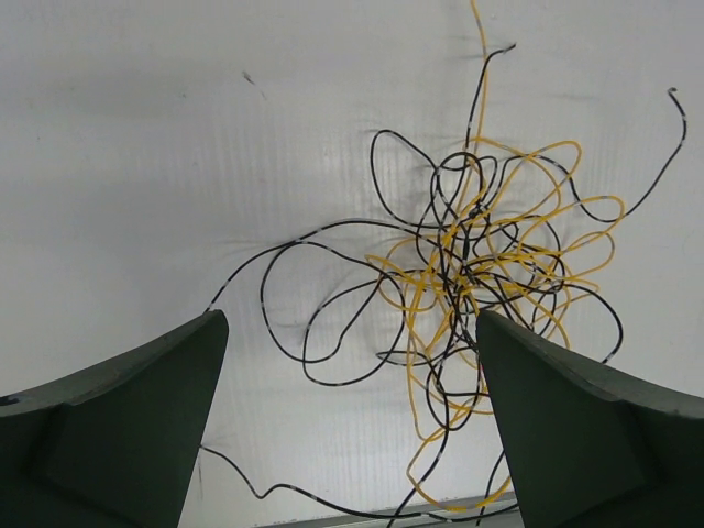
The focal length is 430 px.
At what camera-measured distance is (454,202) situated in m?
0.250

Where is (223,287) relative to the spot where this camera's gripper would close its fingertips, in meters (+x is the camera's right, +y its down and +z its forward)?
(-0.071, -0.008, 0.089)

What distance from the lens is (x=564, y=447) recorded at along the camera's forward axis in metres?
0.088

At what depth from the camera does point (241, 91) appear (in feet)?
0.716

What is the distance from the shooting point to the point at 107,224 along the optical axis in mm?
222

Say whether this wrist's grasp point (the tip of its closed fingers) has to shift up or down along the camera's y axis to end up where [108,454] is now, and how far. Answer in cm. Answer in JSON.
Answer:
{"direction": "down", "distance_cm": 1.7}

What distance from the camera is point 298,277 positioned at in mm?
245

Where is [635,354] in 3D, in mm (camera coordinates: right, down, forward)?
(195, 58, 296)

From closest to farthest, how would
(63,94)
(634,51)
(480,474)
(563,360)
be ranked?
(563,360)
(63,94)
(634,51)
(480,474)

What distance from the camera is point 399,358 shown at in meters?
0.267

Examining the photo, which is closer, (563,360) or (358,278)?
(563,360)

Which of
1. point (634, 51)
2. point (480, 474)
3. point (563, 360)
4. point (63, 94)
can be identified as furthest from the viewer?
point (480, 474)

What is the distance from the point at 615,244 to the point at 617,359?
0.267ft

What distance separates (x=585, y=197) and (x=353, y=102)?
0.502 feet

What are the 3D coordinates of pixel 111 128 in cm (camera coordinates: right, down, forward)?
(-12.1, -7.1, 21.2)

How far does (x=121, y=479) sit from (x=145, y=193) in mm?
172

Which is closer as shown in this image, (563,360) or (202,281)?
(563,360)

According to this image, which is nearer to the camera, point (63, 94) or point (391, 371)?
point (63, 94)

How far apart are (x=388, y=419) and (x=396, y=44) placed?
0.721ft

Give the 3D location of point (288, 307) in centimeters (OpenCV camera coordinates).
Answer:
(-3.8, 2.1, 24.8)

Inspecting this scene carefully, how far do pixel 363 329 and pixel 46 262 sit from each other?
17.4 centimetres

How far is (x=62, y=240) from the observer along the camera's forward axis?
8.68 inches

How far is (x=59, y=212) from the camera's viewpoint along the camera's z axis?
0.713ft

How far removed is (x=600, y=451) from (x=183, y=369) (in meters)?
0.096

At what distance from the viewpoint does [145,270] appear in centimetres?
23.0

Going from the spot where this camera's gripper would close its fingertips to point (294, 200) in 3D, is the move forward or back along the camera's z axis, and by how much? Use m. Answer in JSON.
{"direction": "forward", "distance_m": 0.085}

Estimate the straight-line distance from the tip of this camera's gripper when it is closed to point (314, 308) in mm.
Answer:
103
